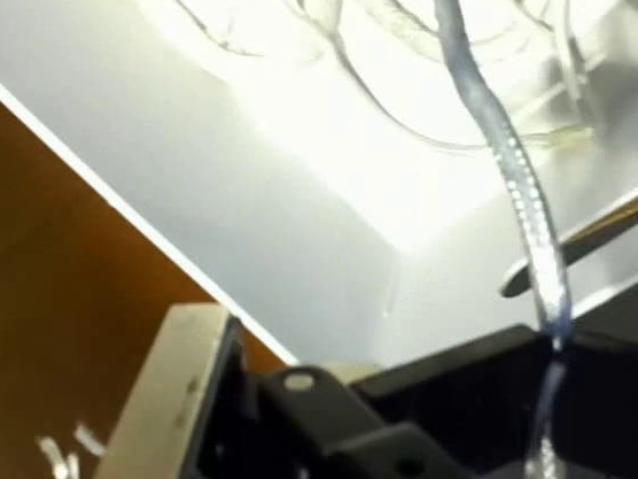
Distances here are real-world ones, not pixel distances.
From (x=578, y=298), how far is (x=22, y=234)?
0.316 m

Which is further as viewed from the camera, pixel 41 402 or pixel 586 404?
pixel 41 402

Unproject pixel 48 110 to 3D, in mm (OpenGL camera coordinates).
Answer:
(-128, 61, -412)

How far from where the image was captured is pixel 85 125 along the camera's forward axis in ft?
1.399

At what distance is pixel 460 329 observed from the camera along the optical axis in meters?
0.457

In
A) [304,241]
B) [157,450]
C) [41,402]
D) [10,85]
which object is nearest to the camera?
[157,450]

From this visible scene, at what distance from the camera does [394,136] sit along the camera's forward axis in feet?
1.755

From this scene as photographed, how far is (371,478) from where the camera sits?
0.300 feet

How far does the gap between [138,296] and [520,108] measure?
0.264 m

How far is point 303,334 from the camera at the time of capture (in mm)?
454

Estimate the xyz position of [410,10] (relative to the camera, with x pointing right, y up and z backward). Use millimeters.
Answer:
(54, 134, -489)

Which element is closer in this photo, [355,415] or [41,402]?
[355,415]

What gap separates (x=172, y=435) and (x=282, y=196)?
0.419 meters

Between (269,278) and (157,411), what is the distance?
0.354 meters

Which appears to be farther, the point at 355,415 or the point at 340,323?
the point at 340,323

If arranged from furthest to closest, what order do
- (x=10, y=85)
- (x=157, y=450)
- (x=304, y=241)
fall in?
(x=304, y=241)
(x=10, y=85)
(x=157, y=450)

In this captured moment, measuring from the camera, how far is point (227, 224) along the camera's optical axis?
468 mm

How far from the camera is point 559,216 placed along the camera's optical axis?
0.469m

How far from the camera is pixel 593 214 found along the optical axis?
1.460 feet

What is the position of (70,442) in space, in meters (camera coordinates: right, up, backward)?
(-0.132, -0.109, -0.462)

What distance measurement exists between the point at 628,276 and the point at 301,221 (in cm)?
20.9

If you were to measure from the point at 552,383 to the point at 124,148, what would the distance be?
1.110 feet

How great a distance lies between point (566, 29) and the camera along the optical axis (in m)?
0.472
